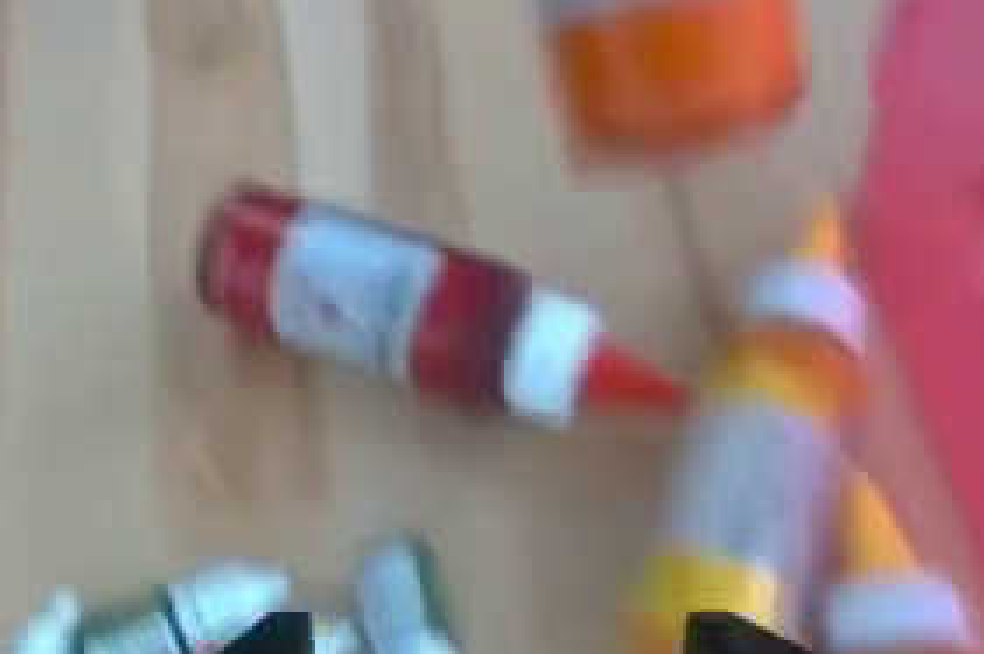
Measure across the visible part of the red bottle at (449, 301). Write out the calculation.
Physical size: about 3.3 cm
Opposite edges: (421, 390), (465, 253)
Size in the image = sqrt((465 - 421)^2 + (390 - 253)^2) = 144 px
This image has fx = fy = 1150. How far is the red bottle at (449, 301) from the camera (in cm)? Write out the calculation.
Depth = focal length * physical size / size in the image = 1150 * 3.3 / 144 = 26.4 cm
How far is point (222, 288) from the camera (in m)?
0.28
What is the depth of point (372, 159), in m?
0.32
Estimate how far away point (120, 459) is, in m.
0.29
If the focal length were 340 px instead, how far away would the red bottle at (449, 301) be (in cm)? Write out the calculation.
Depth = focal length * physical size / size in the image = 340 * 3.3 / 144 = 7.8 cm
